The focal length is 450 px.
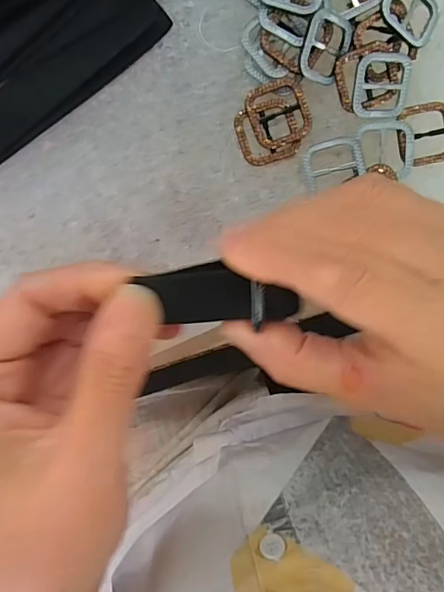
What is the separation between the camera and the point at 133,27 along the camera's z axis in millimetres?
192

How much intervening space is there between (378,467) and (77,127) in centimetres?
23.0

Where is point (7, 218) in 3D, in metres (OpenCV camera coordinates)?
(-0.099, -0.036, 0.212)

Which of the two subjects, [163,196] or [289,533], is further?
[289,533]

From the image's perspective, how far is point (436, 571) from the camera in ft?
0.672

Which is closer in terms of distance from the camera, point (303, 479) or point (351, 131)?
point (351, 131)

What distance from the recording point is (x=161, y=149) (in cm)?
20.8

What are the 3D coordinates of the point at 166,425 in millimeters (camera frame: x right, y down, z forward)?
(-43, 100, 373)

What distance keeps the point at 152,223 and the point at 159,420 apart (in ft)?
0.667

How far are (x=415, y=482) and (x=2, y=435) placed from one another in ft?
0.632

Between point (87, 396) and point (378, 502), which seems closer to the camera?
point (87, 396)

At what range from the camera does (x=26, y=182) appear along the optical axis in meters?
0.210

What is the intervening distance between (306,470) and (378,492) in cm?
4.8

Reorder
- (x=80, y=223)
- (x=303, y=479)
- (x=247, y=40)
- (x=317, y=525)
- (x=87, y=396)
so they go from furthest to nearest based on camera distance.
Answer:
1. (x=303, y=479)
2. (x=317, y=525)
3. (x=80, y=223)
4. (x=247, y=40)
5. (x=87, y=396)

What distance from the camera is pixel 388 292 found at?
12.2 centimetres

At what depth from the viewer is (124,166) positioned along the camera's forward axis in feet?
0.689

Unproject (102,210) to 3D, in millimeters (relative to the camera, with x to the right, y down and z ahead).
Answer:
(-56, -41, 214)

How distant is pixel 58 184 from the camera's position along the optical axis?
0.693 feet

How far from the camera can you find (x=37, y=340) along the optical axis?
0.154 m

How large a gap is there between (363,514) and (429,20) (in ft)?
0.786

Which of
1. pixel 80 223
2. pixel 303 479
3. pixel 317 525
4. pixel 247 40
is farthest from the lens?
pixel 303 479

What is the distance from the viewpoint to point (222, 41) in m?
0.198

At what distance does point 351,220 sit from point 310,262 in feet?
0.069
